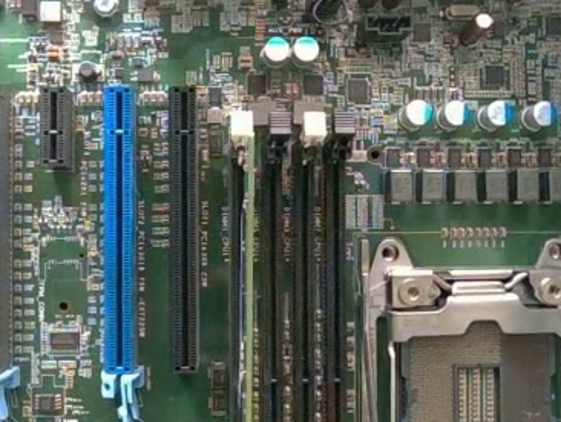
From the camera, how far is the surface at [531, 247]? About 0.210 m.
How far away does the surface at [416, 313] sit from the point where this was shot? About 0.197 m.
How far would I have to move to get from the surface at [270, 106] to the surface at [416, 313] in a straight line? About 0.081 m.
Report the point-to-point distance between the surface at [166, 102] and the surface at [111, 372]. About 0.089 m.
